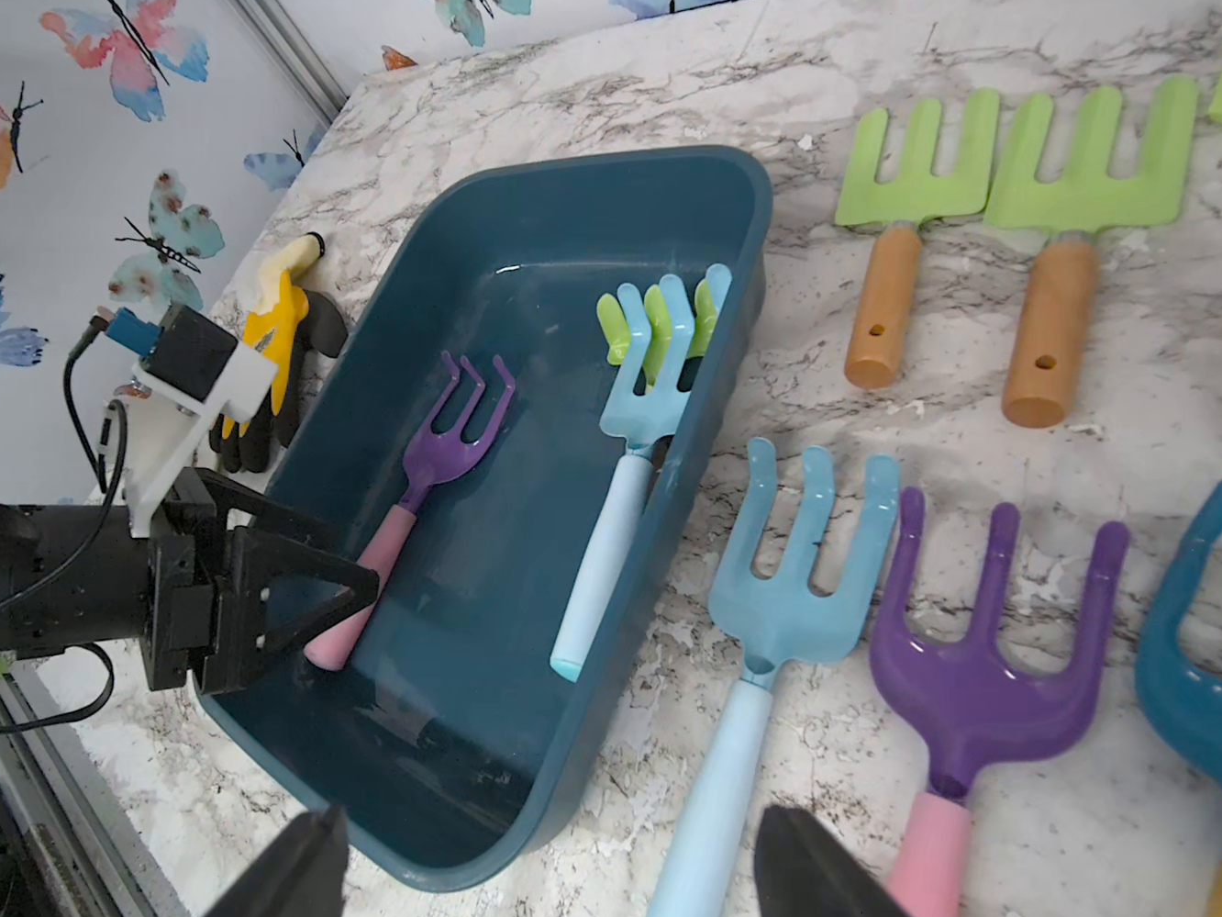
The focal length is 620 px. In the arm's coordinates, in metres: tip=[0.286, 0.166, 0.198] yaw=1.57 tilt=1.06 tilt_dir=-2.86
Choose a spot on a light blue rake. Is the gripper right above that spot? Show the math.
Light blue rake: pixel (646, 398)
Spot straight below the gripper: (750, 875)
Error right in the picture ≈ -0.014 m
Error up in the picture ≈ 0.205 m
Picture right, in the arm's axes = (cos(yaw), sin(yaw)) = (cos(1.57), sin(1.57)) = (0.001, 1.000)
Picture up, in the arm's axes = (-sin(yaw), cos(yaw)) = (-1.000, 0.001)
Move = error right × picture right + error up × picture up = -0.014 × (0.001, 1.000) + 0.205 × (-1.000, 0.001) = (-0.205, -0.014) m
Target = tip + move = (0.286, 0.166) + (-0.205, -0.014) = (0.081, 0.152) m
Distance to move = √((-0.205)² + (-0.014)²) = 0.205 m
Lined up (within 0.02 m)? 0.205 ≥ 0.02, so no
